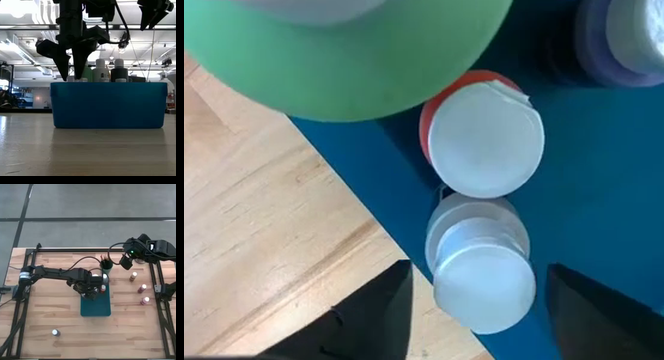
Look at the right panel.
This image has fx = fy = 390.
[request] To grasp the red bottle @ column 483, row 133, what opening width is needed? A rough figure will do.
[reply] 0.03 m.
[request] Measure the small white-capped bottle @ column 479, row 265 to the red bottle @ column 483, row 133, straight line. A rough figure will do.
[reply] 0.03 m.
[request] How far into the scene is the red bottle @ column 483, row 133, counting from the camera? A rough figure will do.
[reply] 0.09 m.
